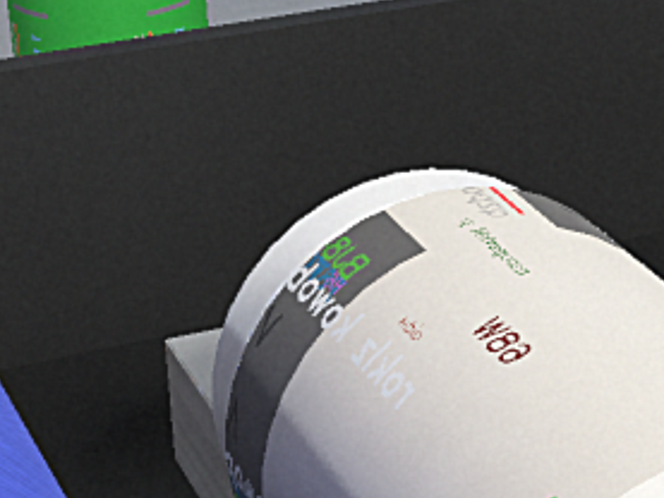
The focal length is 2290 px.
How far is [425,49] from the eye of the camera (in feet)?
1.795

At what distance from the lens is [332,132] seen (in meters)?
0.547

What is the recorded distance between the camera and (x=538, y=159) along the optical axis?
0.570 metres

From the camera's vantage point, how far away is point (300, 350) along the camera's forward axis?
38.9 centimetres

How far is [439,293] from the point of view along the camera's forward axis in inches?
14.79
